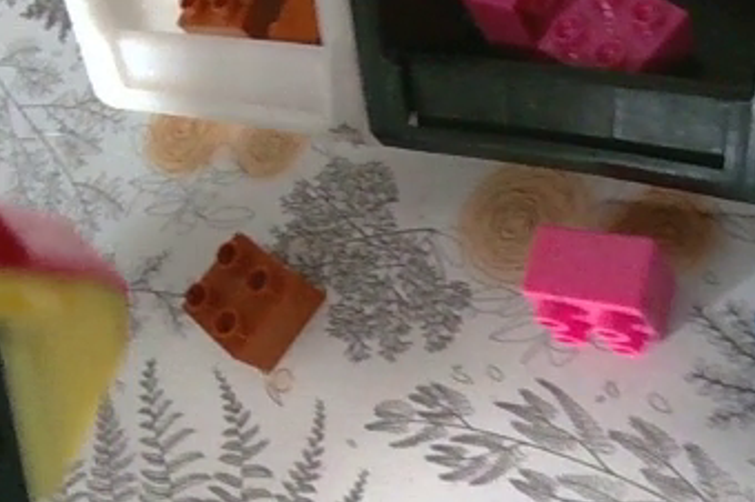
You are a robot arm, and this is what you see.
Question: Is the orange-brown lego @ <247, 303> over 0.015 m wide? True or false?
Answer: True.

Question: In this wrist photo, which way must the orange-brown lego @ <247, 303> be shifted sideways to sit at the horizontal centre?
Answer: Right.

